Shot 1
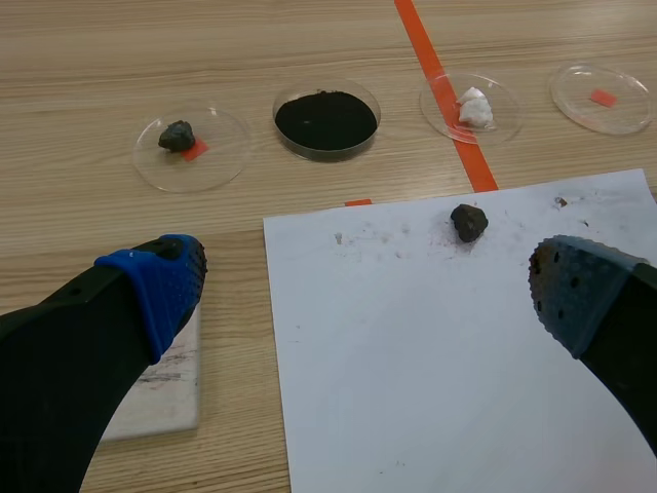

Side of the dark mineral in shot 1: right.
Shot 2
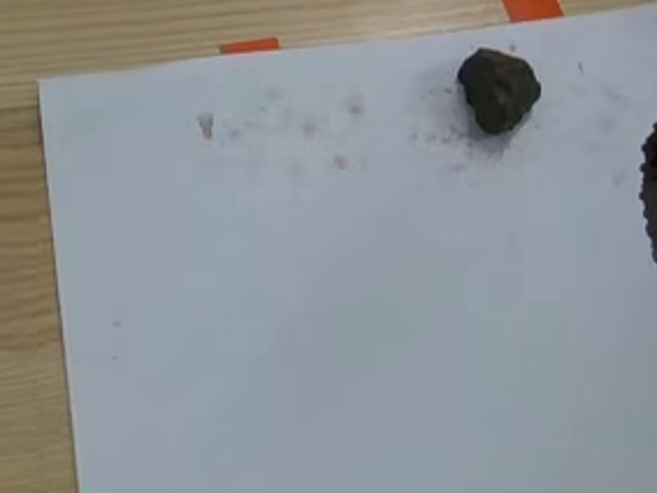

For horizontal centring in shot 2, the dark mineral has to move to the left.
